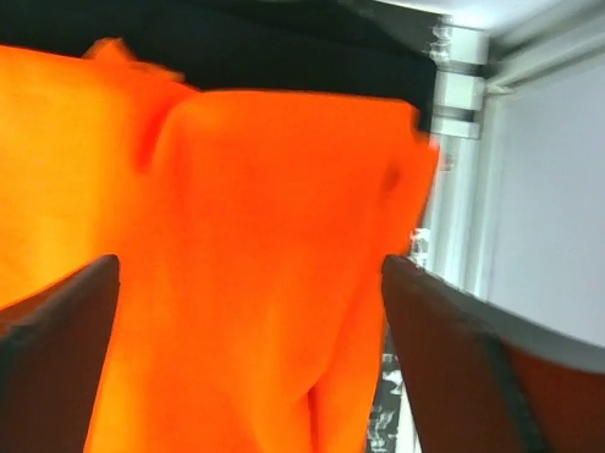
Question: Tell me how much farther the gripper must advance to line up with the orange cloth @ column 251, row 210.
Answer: About 4.6 centimeters along the axis.

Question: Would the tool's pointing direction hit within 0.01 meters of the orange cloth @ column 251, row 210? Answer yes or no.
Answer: no

